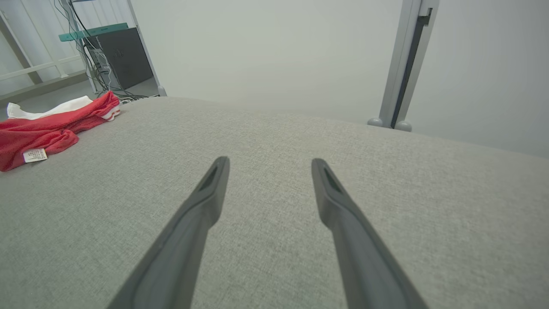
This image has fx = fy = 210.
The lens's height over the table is 0.148 m.
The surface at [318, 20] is 0.109 m above the table.
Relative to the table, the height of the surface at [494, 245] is 0.000 m.
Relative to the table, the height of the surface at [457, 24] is 0.094 m.
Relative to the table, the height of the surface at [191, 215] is 0.092 m.
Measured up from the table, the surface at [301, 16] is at 0.121 m.
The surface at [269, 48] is 0.045 m above the table.
